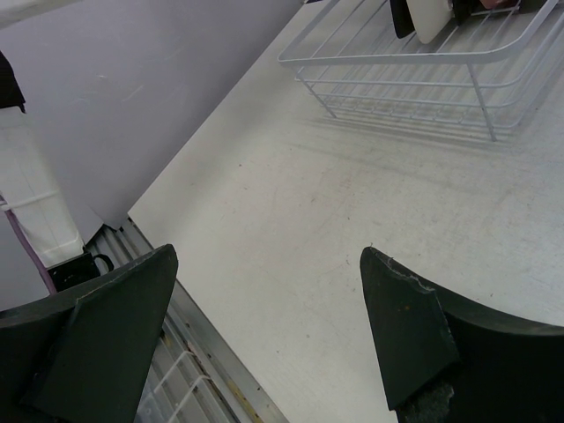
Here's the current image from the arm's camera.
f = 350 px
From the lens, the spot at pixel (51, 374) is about 68 millimetres away.
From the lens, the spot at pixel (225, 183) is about 601 millimetres away.
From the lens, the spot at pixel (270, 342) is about 371 millimetres away.
